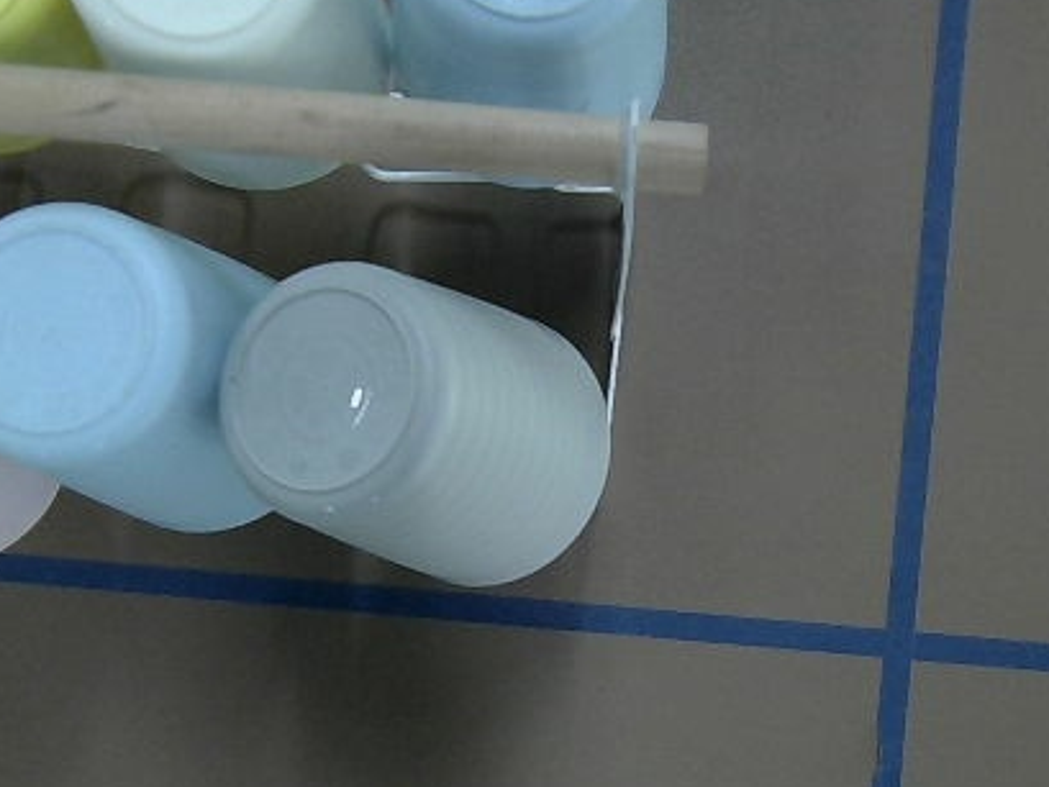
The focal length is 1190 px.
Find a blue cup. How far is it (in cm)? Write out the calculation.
Pixel: (88, 324)
Endpoints: (68, 485), (174, 238)
Span in the image = sqrt((174 - 68)**2 + (485 - 238)**2) = 269 px
True span ~ 5.8 cm
Depth = focal length * true span / span in the image = 1190 * 5.8 / 269 = 25.7 cm
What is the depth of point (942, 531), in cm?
40.4
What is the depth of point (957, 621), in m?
0.40
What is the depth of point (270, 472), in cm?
24.7
